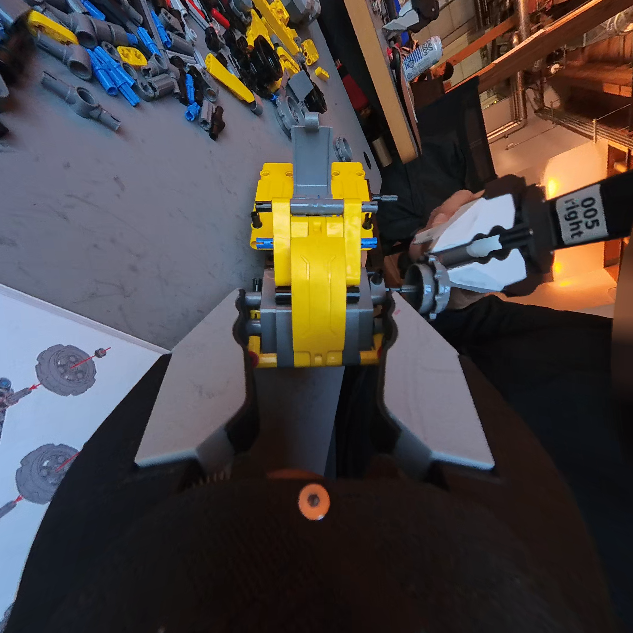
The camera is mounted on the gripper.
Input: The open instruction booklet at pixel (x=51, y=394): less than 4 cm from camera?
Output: no
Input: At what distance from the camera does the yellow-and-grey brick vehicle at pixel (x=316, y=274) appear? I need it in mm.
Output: 114 mm from the camera.
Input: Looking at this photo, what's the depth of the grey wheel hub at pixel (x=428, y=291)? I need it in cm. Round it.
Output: Roughly 14 cm from the viewpoint.
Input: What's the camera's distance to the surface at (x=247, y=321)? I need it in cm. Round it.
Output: It's roughly 13 cm from the lens.
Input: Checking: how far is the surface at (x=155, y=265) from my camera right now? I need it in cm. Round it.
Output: Roughly 12 cm from the viewpoint.
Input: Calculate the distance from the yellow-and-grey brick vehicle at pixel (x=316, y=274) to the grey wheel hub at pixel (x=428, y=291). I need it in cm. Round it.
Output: That's roughly 6 cm.
